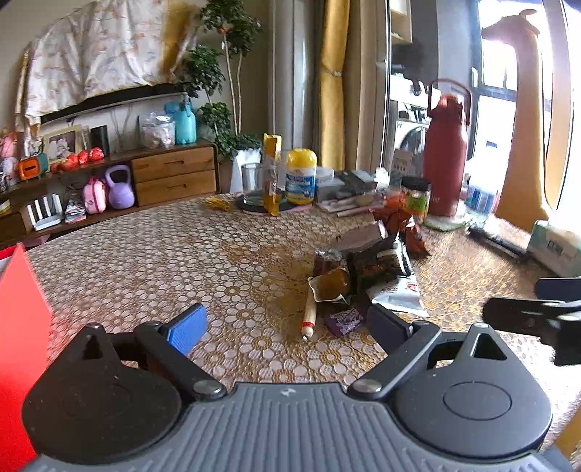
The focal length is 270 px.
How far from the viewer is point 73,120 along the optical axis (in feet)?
4.01

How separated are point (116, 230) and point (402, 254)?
49.4cm

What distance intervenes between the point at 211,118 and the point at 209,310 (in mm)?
1532

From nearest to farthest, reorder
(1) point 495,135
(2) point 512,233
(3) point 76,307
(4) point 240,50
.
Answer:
(3) point 76,307 → (2) point 512,233 → (4) point 240,50 → (1) point 495,135

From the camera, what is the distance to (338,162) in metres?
1.61

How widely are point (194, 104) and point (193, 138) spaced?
246 millimetres

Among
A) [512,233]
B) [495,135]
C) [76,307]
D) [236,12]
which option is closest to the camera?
[76,307]

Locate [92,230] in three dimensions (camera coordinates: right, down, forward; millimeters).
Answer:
(-404, -24, 455)

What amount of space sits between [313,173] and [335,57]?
1.26m

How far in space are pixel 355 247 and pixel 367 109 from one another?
4.557 ft

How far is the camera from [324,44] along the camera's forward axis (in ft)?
4.13

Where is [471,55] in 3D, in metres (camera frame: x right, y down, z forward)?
(1.696, -1.733, 1.626)

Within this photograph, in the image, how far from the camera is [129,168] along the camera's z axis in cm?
132.1

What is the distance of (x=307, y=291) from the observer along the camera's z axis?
31.4 cm

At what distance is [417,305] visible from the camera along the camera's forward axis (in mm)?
254

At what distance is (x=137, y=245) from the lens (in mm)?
406

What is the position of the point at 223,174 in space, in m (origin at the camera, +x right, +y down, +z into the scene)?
(-0.390, -0.409, 1.583)

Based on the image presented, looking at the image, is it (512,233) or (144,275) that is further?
(512,233)

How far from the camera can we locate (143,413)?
0.149 ft

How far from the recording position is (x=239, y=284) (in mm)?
325

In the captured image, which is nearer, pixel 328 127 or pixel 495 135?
pixel 328 127

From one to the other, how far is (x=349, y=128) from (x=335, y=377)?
157.5cm

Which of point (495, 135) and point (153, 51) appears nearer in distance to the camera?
point (153, 51)
